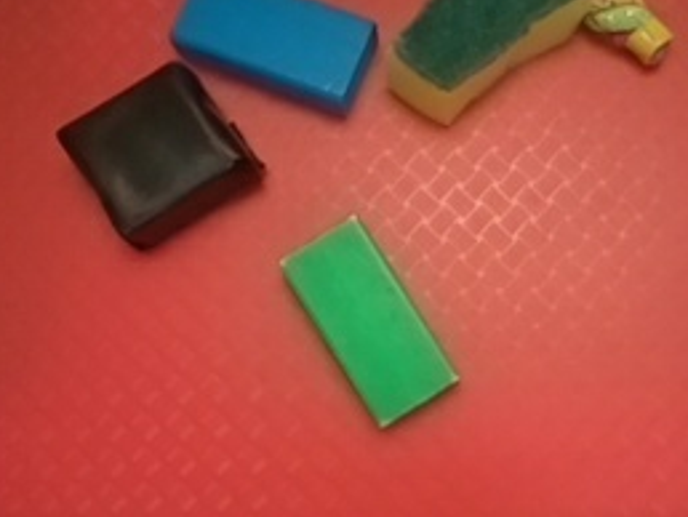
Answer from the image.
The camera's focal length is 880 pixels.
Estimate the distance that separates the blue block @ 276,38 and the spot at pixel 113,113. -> 55 millimetres.
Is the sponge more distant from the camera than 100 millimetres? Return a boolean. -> True
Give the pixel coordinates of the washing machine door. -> The camera can't see the washing machine door from here.
